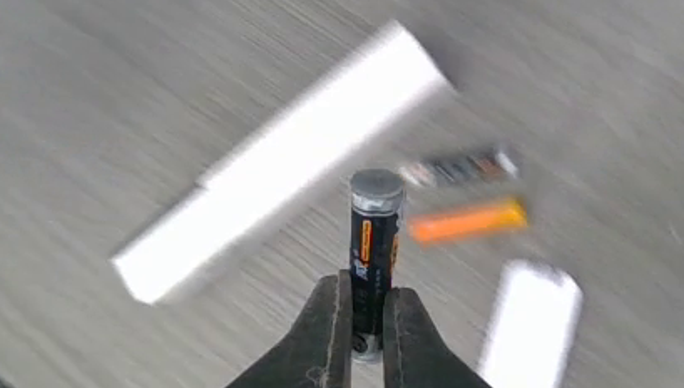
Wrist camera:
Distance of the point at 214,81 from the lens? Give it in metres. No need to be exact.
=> 0.32 metres
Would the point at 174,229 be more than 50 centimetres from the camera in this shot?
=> no
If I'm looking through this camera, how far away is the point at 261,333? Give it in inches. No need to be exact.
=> 12 inches
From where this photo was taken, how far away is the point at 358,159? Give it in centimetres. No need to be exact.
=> 29 centimetres
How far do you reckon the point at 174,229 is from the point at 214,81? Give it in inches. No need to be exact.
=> 3 inches
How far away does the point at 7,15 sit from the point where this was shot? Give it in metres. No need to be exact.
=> 0.36 metres
